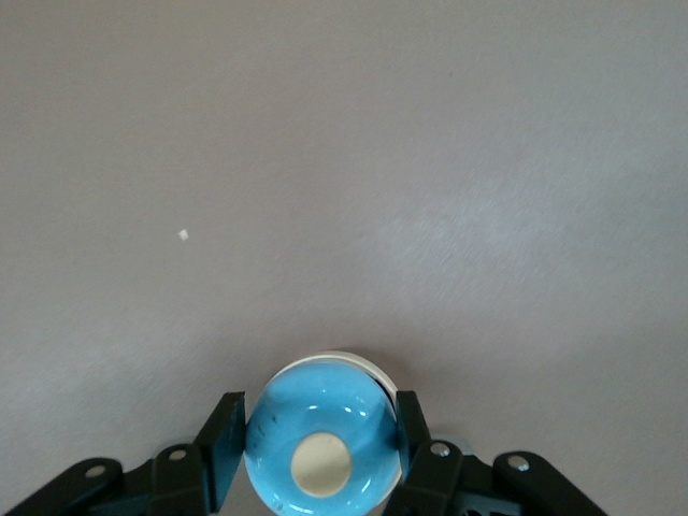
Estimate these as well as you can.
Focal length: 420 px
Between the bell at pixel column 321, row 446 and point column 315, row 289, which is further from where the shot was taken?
Point column 315, row 289, I'd say.
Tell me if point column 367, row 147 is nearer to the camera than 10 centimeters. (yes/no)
No
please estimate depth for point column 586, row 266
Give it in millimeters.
171 millimeters or so.
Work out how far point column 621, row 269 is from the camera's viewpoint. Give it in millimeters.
Point column 621, row 269 sits about 169 millimeters away.
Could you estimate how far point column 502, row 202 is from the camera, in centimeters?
Its depth is about 17.7 centimeters.
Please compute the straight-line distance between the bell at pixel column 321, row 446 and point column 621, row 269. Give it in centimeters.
The distance is about 13.8 centimeters.
